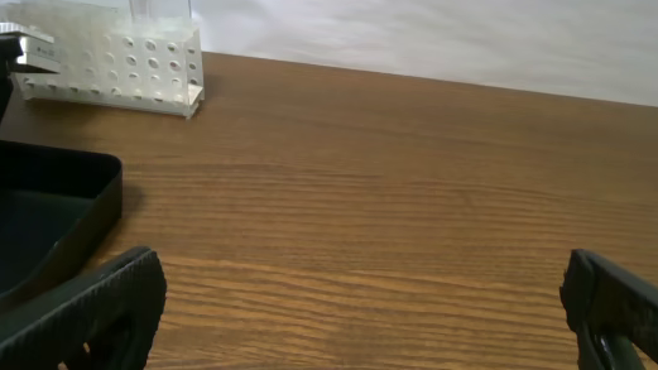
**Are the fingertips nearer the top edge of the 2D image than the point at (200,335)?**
yes

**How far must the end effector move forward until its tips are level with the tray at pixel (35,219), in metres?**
0.166

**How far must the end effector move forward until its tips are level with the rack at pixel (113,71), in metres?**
0.333

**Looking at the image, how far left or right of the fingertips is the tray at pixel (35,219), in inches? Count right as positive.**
-9.7

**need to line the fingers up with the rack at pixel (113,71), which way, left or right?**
left

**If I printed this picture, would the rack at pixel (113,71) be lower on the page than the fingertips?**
no

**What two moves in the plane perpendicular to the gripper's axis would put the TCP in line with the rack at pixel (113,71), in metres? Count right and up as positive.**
[-0.264, -0.059]

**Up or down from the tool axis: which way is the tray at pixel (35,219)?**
down

